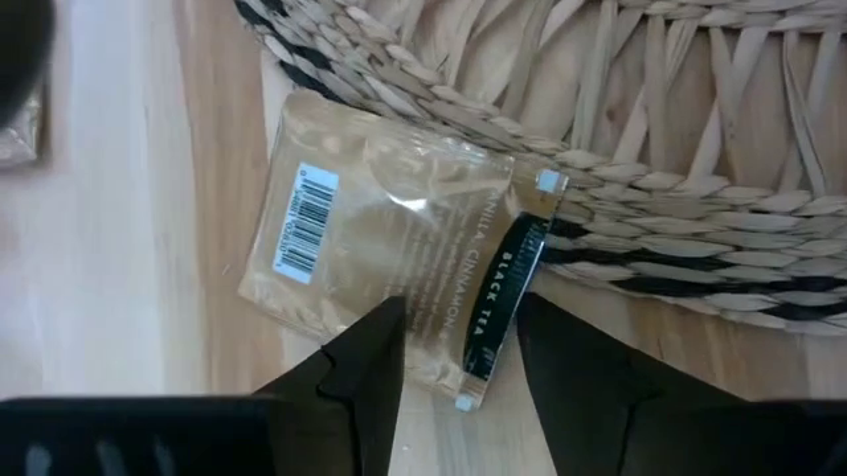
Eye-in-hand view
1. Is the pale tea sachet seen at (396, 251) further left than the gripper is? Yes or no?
Yes
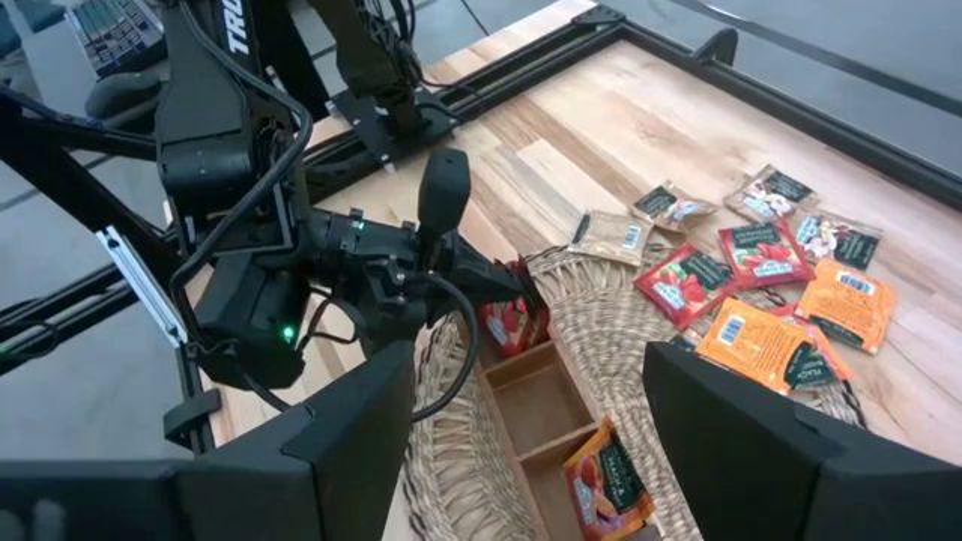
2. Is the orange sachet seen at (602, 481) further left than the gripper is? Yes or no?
No
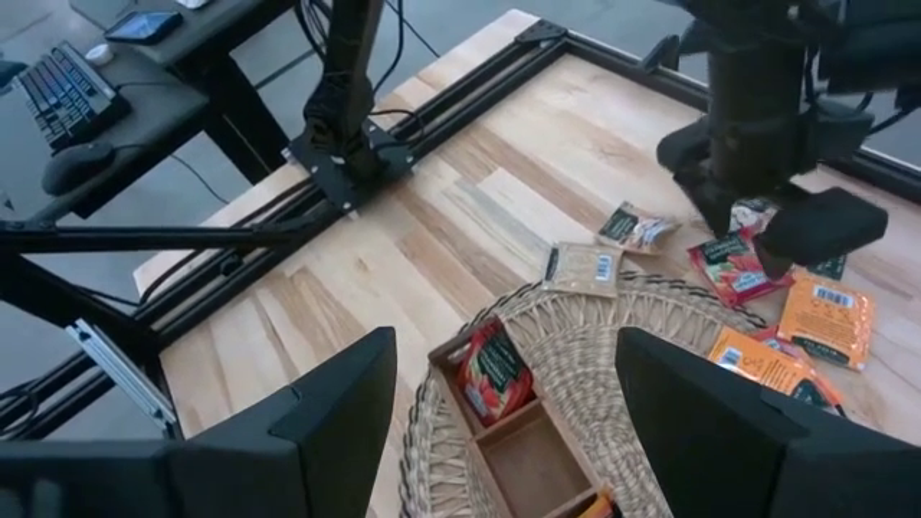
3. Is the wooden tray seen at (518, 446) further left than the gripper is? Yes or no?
No
